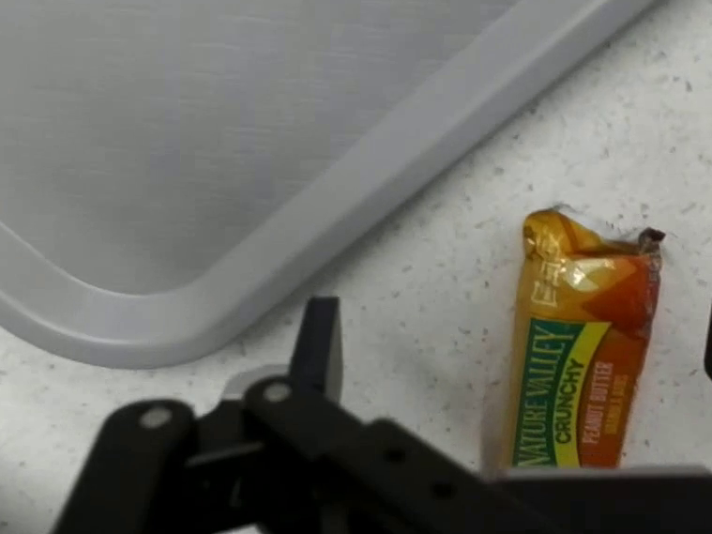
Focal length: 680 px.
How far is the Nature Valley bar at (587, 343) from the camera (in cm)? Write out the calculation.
Physical span ≈ 4.2 cm
Edges: (513, 335), (646, 351)
Apparent span = √((646 - 513)² + (351 - 335)²) = 134 px
Depth = focal length × physical span / apparent span = 680 × 4.2 / 134 = 21.3 cm
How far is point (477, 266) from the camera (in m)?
0.233
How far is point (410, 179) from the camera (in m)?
0.199
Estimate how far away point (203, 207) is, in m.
0.220
